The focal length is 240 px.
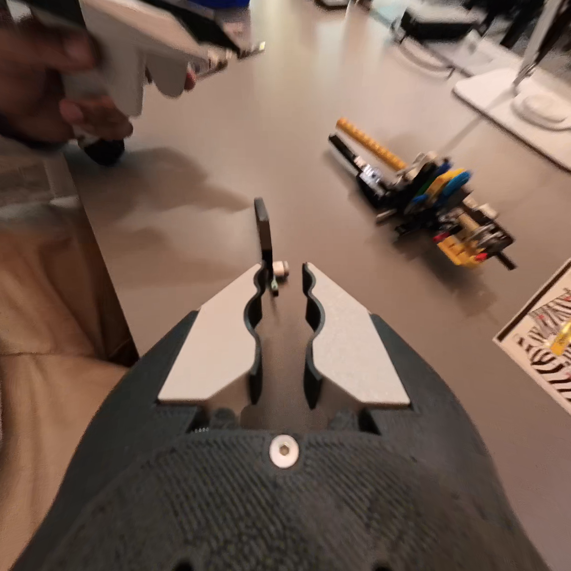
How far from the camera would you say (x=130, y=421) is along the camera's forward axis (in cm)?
5.8

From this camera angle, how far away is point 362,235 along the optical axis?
22.7 cm

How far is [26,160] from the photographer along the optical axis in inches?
44.12

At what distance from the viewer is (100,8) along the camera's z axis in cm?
12.3

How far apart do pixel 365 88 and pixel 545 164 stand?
0.847 feet

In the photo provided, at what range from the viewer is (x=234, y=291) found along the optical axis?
0.106 m

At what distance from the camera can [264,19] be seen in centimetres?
41.6

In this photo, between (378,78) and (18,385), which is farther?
(378,78)

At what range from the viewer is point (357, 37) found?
0.422 metres

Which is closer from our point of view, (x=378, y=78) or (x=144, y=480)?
(x=144, y=480)

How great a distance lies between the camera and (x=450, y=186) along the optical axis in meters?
0.187

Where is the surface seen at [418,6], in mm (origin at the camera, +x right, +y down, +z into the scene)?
(290, -607, 521)

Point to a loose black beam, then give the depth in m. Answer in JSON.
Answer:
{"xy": [262, 228], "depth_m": 0.188}

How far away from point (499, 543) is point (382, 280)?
0.181 meters

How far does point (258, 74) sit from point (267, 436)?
17.14 inches

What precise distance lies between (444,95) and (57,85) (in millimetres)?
473

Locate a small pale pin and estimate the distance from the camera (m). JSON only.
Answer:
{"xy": [280, 268], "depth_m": 0.191}

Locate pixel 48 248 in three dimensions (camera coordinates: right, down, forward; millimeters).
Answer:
(-242, -38, 244)
